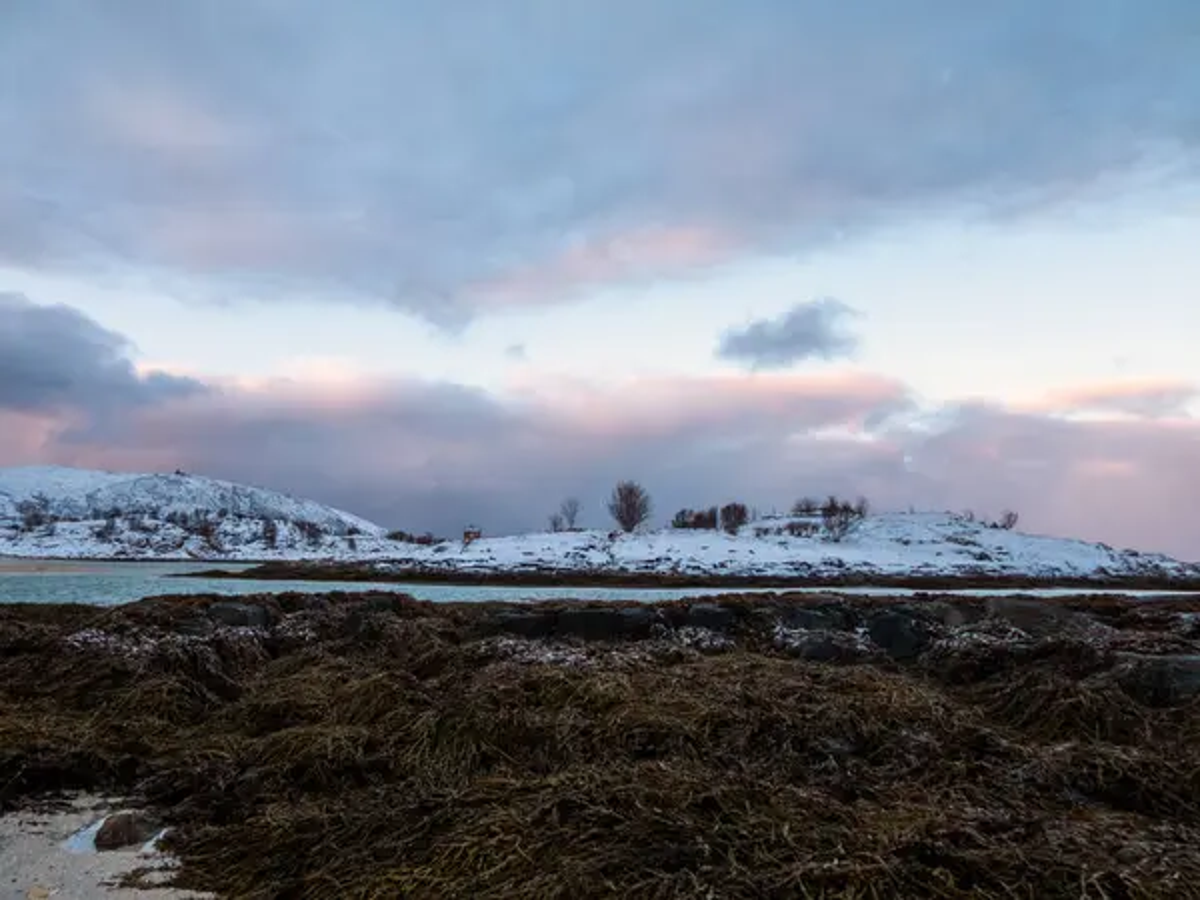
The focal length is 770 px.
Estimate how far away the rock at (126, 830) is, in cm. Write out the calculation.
Edges: (93, 839), (159, 824)
Actual size ≈ 35.1 cm
Apparent size = sqrt((159 - 93)^2 + (839 - 824)^2) = 68 px
Distance from the camera = focal length * actual size / apparent size = 770 * 35.1 / 68 = 397.5 cm
